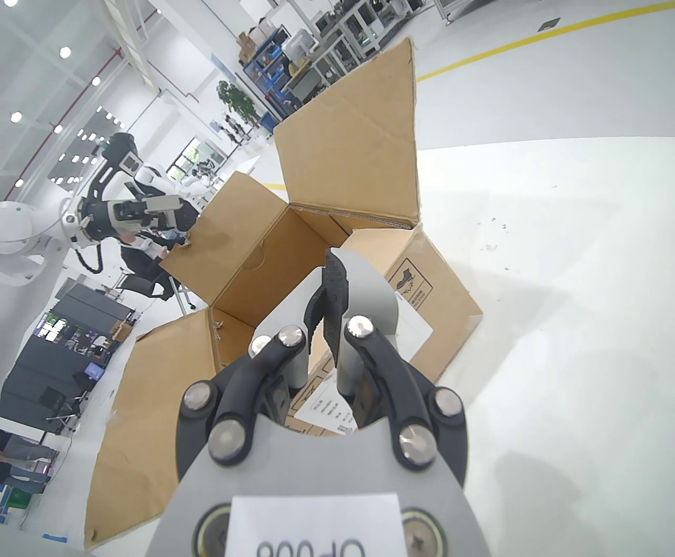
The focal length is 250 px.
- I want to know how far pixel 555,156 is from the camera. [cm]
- 30.8 cm from the camera.
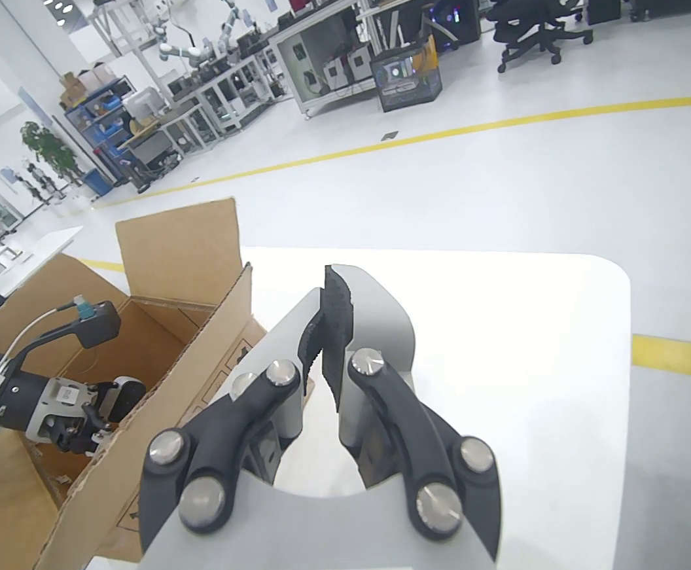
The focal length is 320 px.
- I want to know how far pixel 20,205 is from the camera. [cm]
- 456.3 cm from the camera.
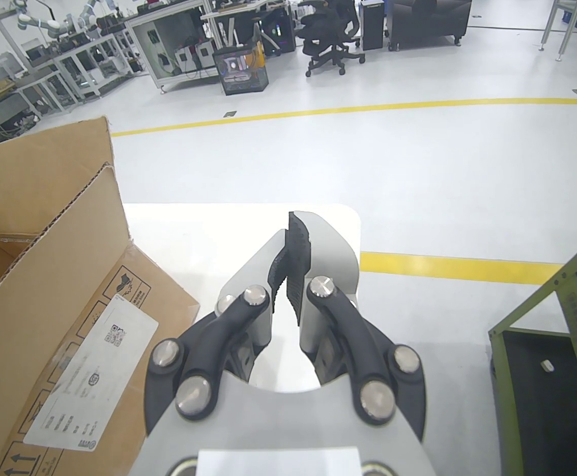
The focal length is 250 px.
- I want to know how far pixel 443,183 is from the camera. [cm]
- 112.1 cm from the camera.
